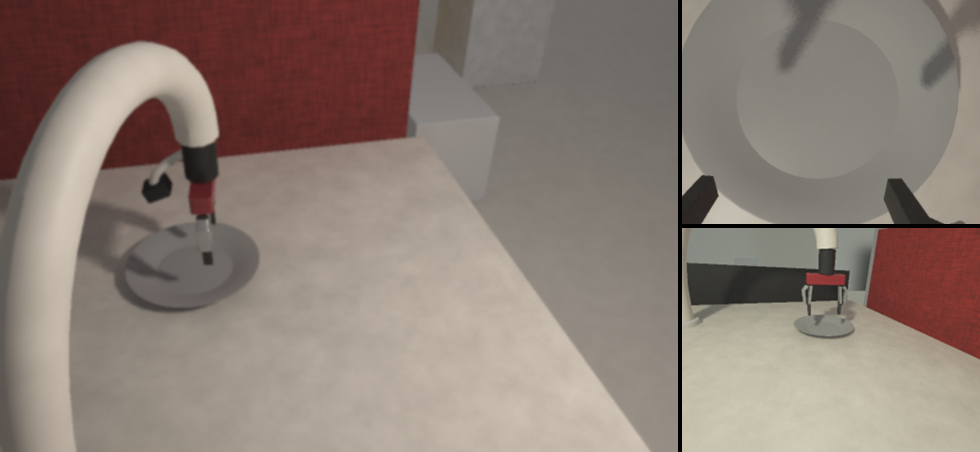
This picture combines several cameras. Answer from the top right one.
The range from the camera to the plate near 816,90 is 15.7 cm.
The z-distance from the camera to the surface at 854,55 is 15.3 cm.
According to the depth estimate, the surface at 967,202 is 20.4 cm from the camera.
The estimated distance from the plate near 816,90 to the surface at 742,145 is 7.5 cm.
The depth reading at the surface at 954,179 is 19.3 cm.
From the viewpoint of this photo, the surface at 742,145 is 16.1 cm away.
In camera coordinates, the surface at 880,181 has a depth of 17.2 cm.
